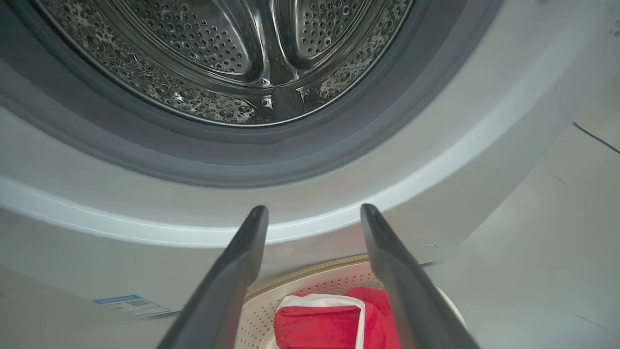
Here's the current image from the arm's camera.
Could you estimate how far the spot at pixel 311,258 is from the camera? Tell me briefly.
Roughly 10.0 inches from the viewpoint.
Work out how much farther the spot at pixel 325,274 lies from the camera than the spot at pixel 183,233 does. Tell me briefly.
by 3.5 inches
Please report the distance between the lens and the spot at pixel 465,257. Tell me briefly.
About 18.2 inches from the camera.
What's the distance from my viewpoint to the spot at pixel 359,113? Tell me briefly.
Depth: 6.0 inches.
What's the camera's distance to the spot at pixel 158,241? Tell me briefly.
Estimated at 7.0 inches.
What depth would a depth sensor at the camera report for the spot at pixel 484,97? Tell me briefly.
That's 6.0 inches.
